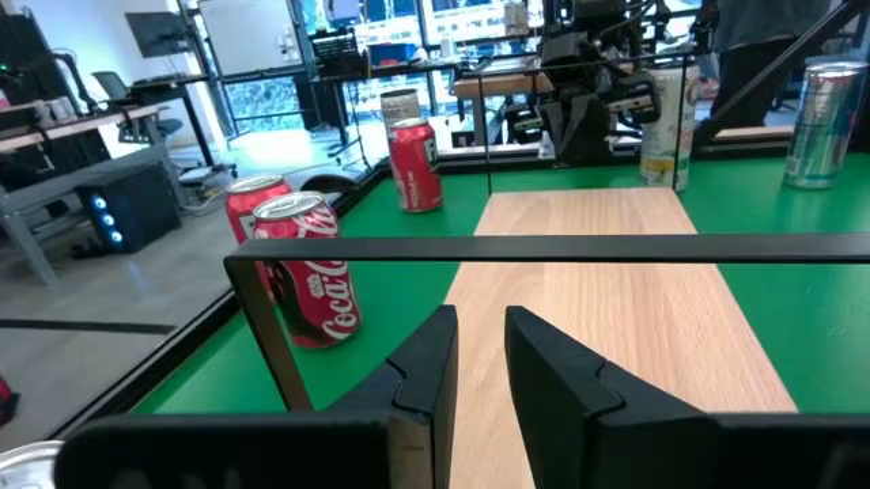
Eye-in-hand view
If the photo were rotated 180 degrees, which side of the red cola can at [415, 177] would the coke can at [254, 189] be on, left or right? right
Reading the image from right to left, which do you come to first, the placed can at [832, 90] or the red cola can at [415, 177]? the placed can
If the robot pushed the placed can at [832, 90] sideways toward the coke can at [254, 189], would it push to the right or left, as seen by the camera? left
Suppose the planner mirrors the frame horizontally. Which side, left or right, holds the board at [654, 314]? left
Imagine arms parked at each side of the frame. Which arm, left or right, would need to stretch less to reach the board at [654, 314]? right
